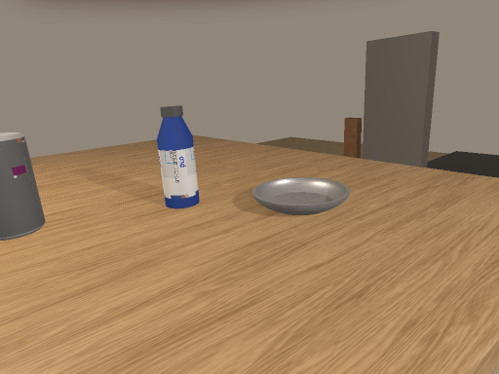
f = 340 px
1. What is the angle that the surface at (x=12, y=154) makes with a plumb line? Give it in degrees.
0°
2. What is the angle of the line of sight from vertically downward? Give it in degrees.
74°
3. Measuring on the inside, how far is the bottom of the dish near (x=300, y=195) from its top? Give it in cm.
1.8 centimetres
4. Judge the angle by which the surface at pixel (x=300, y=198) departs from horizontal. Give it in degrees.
0°
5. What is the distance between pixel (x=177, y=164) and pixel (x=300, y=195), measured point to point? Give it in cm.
18.1 centimetres
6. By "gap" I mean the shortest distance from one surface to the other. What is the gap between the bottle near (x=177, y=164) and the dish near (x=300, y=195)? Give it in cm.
8.3 centimetres
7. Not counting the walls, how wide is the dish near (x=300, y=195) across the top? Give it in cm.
12.2 centimetres
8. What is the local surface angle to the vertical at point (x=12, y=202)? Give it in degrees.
0°
